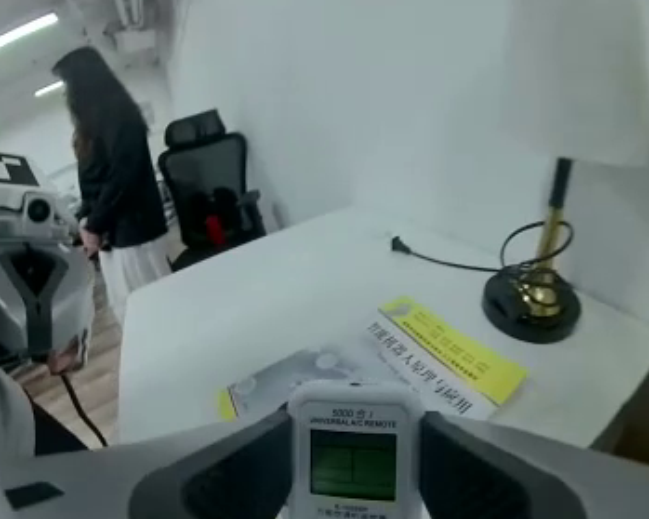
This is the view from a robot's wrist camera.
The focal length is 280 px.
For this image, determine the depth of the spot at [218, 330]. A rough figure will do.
Roughly 392 mm
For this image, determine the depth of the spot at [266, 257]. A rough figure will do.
Roughly 566 mm
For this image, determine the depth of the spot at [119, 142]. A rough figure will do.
Roughly 821 mm
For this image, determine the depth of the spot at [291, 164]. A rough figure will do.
Roughly 1079 mm
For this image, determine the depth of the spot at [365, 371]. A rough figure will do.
Roughly 271 mm
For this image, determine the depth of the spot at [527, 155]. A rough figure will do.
Roughly 332 mm
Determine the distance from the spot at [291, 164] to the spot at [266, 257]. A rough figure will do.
Roughly 630 mm
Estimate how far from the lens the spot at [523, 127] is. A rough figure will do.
Roughly 194 mm
